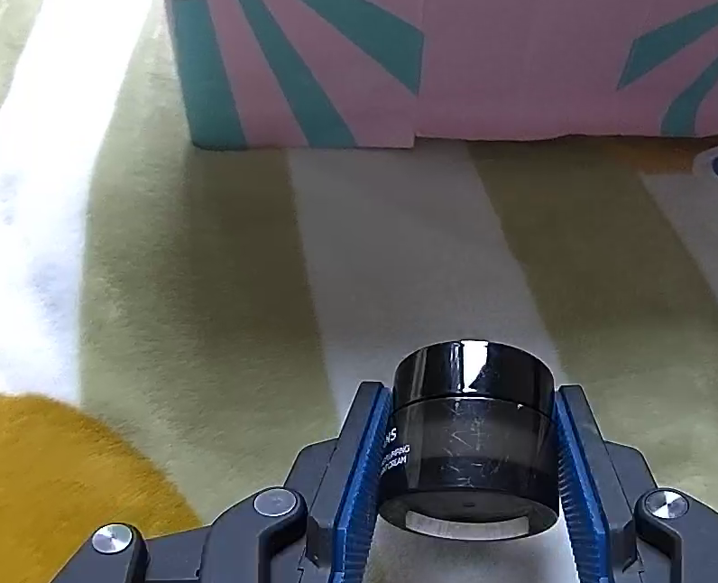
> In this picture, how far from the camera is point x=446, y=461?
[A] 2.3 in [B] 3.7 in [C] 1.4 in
B
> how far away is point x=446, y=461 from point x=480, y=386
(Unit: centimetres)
1.5 cm
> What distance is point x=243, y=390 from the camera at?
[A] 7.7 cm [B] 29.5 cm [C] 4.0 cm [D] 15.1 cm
D
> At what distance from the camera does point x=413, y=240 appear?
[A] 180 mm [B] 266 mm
A
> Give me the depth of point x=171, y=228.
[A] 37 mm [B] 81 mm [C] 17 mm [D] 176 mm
D
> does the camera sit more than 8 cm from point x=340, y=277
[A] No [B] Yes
B
